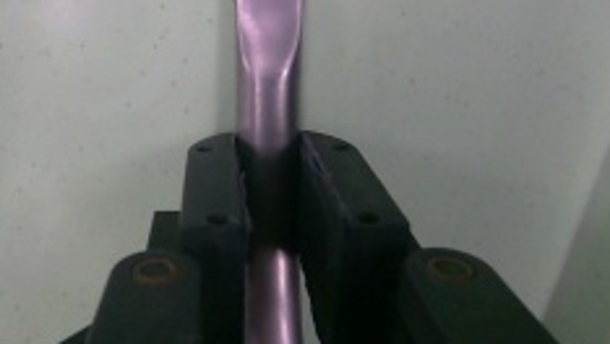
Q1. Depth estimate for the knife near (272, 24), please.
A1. approximately 8.8 centimetres

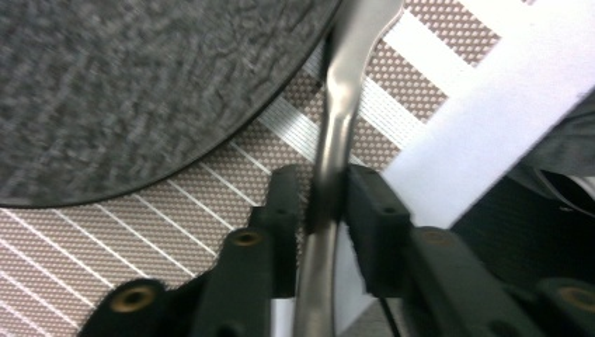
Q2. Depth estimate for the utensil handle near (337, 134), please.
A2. approximately 8.9 centimetres

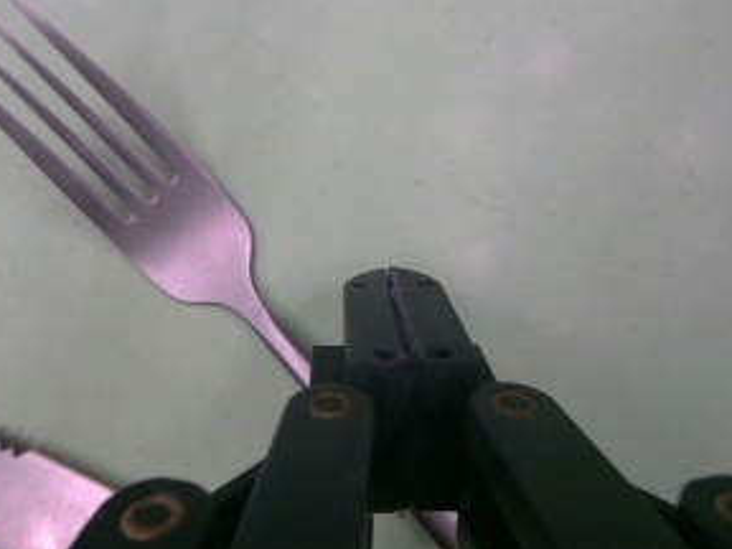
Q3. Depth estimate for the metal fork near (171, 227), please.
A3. approximately 11.3 centimetres

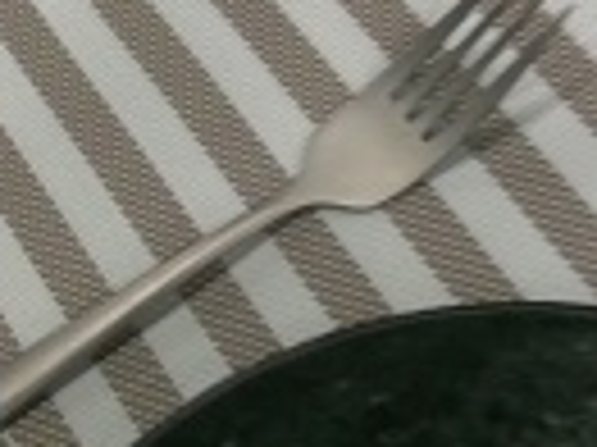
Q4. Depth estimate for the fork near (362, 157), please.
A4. approximately 21.4 centimetres

